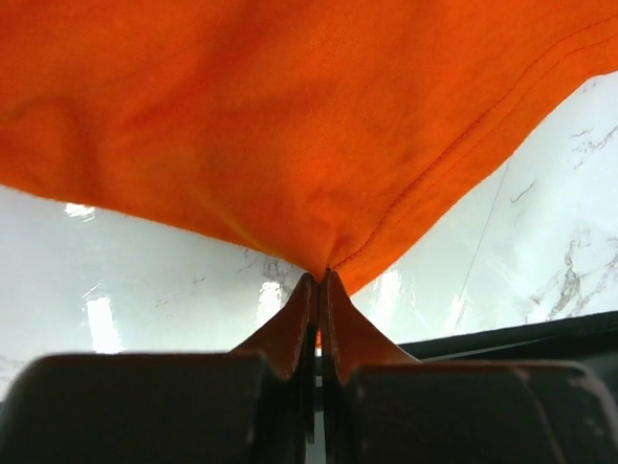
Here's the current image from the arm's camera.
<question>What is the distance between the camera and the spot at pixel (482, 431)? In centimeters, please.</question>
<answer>3</answer>
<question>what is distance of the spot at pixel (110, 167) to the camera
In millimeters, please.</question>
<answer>116</answer>
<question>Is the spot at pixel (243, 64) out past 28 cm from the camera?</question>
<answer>no</answer>
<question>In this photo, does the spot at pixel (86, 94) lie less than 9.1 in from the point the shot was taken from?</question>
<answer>yes</answer>
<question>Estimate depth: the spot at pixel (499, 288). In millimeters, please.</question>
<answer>195</answer>
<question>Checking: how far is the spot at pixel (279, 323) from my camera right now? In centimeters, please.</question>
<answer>10</answer>
